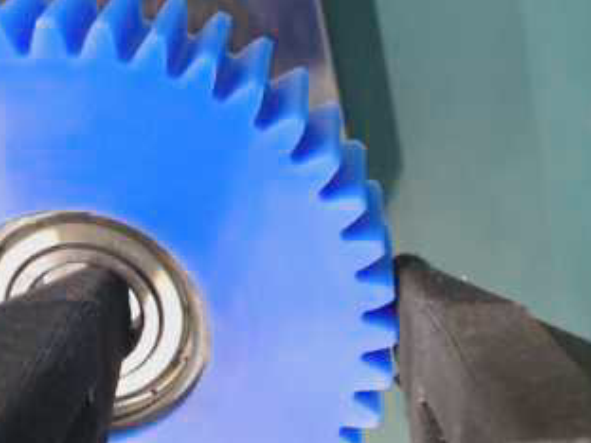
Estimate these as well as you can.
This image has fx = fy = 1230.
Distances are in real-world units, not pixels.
Question: how far away is the spot at (305, 303) from the spot at (283, 14)
Answer: about 9.5 cm

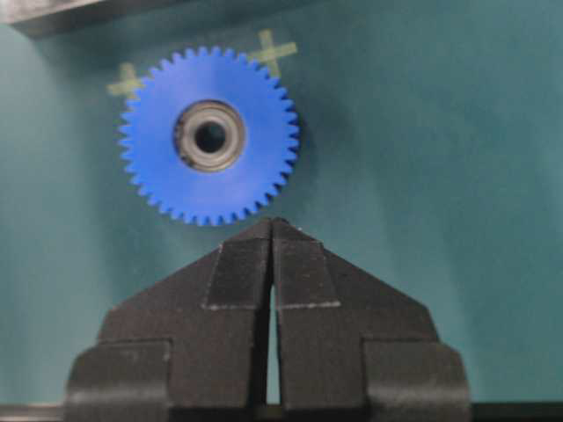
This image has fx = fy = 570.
Question: how far away is the spot at (236, 156) from the spot at (204, 146)
Answer: about 1.9 cm

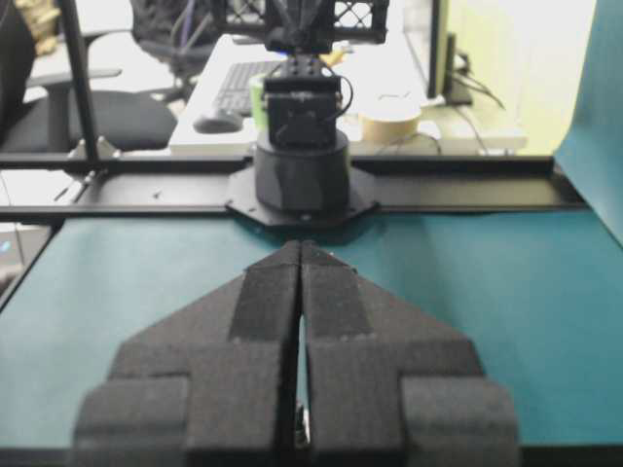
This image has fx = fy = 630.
Question: how far away is the spot at (562, 357) from the spot at (372, 365)
Answer: about 42.5 cm

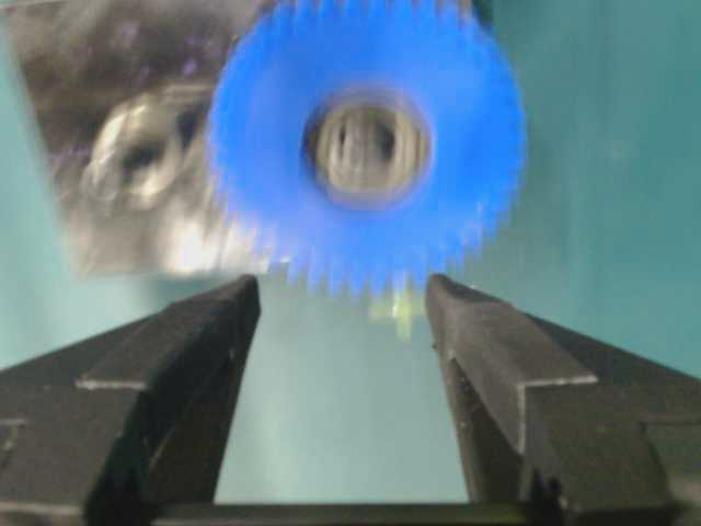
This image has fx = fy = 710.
Question: how far away is the spot at (500, 422) from the spot at (154, 357)
Answer: about 5.2 cm

